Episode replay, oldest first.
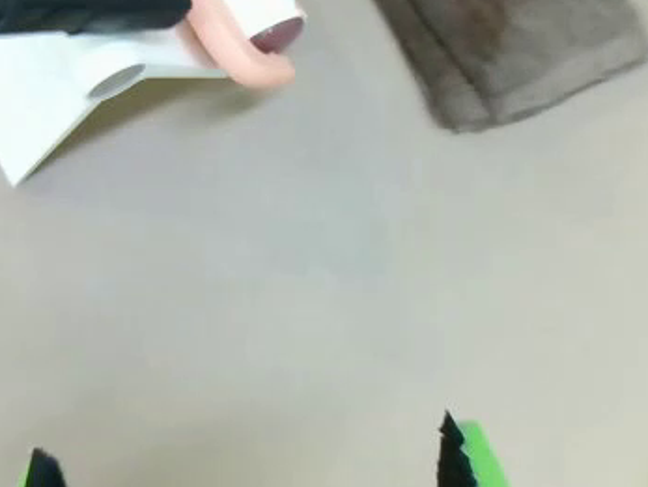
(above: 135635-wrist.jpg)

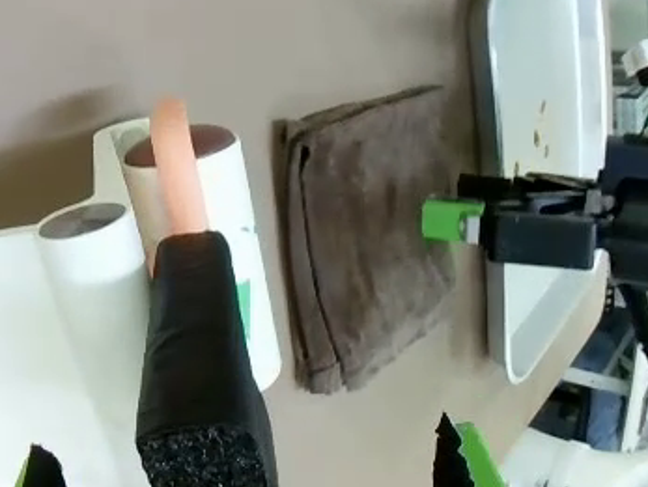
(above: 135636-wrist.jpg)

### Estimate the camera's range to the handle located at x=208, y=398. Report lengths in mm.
114 millimeters.

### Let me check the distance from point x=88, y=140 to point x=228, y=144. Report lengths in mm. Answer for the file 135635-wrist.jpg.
66 millimeters.

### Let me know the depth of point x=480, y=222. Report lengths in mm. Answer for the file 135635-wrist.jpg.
352 millimeters.

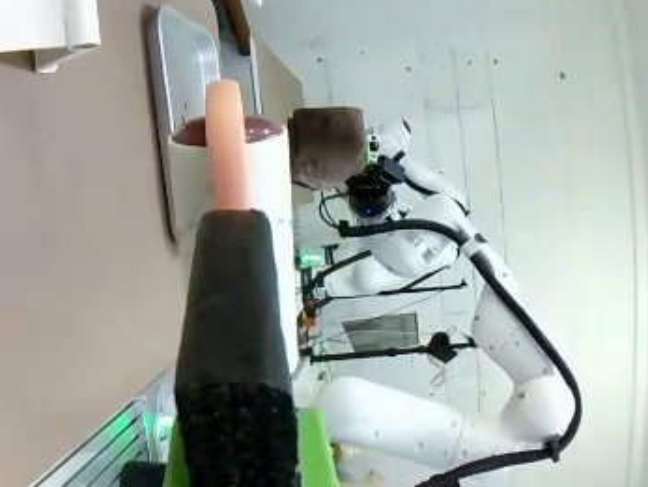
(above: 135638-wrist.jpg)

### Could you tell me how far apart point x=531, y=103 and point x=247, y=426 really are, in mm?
4176 millimeters.

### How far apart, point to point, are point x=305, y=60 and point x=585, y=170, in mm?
1877 millimeters.

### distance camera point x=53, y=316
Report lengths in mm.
570 millimeters.

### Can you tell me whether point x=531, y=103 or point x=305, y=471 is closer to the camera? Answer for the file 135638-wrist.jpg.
Point x=305, y=471.

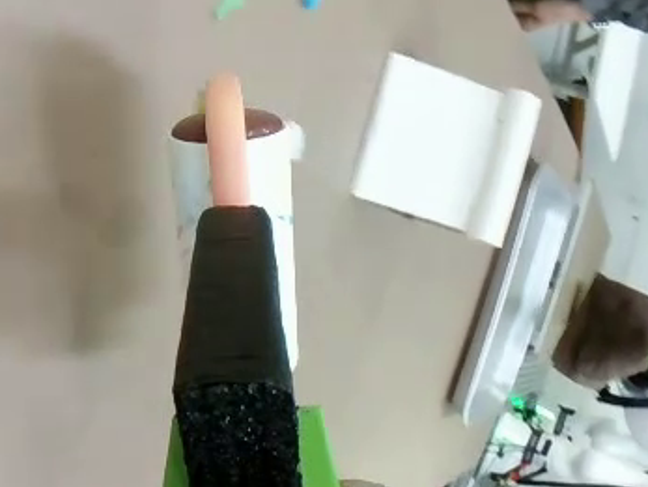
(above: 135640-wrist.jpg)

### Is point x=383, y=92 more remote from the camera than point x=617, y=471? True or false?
False.

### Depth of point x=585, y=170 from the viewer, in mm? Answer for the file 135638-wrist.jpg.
3950 millimeters.

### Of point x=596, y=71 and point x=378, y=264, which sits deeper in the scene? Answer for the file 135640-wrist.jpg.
Point x=596, y=71.

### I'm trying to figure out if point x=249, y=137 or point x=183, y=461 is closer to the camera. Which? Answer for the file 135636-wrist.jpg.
Point x=183, y=461.

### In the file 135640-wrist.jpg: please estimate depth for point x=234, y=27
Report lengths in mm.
312 millimeters.

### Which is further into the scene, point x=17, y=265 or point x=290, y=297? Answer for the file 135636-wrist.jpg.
Point x=290, y=297.

